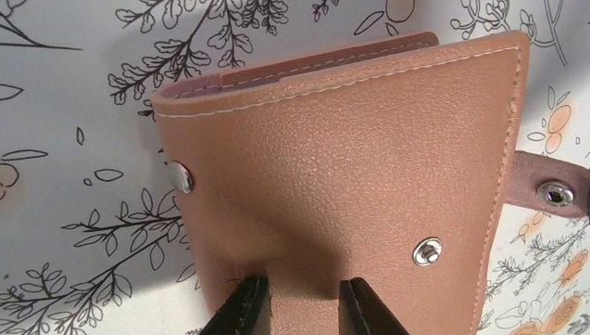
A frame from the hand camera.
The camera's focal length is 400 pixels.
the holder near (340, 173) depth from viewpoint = 8.5 centimeters
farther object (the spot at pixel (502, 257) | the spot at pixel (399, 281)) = The spot at pixel (502, 257)
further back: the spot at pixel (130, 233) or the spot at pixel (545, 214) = The spot at pixel (545, 214)
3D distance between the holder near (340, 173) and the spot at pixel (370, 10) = 4.0 centimeters
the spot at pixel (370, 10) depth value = 9.4 centimeters
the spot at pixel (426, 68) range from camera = 8.0 centimeters
